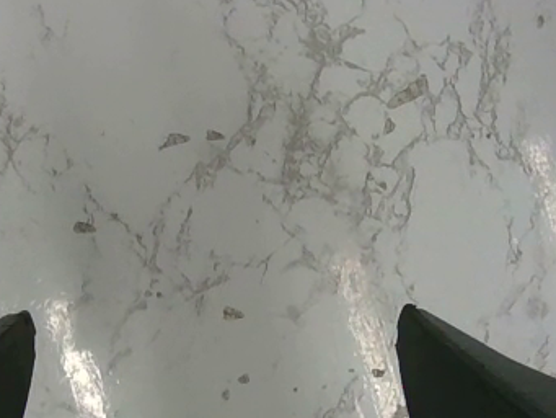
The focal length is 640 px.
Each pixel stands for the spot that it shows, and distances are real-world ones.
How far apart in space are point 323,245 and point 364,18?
12.1 centimetres

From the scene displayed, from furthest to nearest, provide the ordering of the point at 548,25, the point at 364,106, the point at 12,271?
the point at 548,25
the point at 364,106
the point at 12,271

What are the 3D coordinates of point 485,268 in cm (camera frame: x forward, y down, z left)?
(35.0, 3.2, -11.0)

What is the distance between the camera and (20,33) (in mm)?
308

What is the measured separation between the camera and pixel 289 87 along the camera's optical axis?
1.098 feet

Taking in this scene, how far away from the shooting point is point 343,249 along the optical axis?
0.34 meters

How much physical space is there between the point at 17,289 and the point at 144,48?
0.444 ft

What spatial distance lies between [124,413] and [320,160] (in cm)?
16.2

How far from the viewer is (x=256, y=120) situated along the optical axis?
33.0 cm

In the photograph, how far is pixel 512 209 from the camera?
1.168 ft

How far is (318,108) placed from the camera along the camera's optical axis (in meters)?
0.34

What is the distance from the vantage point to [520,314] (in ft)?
1.16

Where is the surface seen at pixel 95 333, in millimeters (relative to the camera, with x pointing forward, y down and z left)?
(306, 61, 90)

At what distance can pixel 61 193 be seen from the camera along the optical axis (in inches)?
12.09

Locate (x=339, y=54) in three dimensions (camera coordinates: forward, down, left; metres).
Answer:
(0.341, -0.080, -0.031)

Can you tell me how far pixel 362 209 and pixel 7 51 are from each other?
0.641ft

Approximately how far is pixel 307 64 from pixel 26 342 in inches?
9.21

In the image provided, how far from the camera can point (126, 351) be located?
309 millimetres

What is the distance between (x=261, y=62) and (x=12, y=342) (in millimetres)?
234

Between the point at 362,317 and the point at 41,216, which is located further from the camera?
the point at 362,317

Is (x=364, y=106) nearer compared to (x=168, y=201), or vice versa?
(x=168, y=201)

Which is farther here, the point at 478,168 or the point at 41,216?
the point at 478,168

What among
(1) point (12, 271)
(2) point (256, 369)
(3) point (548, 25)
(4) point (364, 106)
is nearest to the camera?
(1) point (12, 271)
